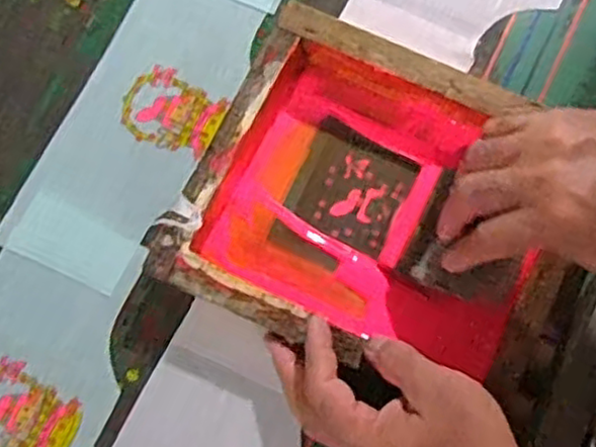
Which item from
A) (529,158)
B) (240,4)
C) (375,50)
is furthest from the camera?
(240,4)

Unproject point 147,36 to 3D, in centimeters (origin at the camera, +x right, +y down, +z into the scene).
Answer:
(-12.1, -15.1, 57.3)

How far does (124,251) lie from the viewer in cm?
53.4

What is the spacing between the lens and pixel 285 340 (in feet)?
1.55

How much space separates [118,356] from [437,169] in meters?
0.27

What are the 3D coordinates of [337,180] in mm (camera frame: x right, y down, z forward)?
(30, -33, 531)

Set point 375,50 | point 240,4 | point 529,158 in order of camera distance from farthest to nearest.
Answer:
point 240,4, point 375,50, point 529,158

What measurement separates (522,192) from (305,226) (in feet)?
0.60

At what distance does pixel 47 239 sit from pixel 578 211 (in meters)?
0.38

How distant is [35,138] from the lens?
56.7 centimetres

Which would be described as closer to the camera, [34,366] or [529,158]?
[529,158]

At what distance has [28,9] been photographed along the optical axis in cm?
59.3

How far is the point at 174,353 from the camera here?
0.51 m

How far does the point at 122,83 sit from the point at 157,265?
16.7 centimetres

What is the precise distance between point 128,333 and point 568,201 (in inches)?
12.64

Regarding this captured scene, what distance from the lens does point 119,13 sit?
584 mm

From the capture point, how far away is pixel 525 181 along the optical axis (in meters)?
0.39

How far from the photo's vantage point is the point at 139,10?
57.8cm

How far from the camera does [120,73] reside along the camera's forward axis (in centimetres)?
56.9

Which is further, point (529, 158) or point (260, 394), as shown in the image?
point (260, 394)

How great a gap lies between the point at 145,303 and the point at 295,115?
180 mm

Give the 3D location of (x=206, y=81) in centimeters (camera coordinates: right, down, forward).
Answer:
(-7.1, -11.2, 55.6)
